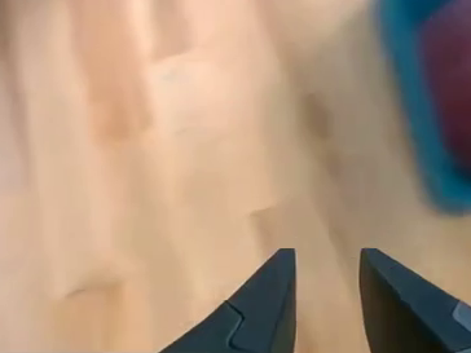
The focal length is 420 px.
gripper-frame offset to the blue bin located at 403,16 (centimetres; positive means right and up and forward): (6.3, 7.4, 21.9)
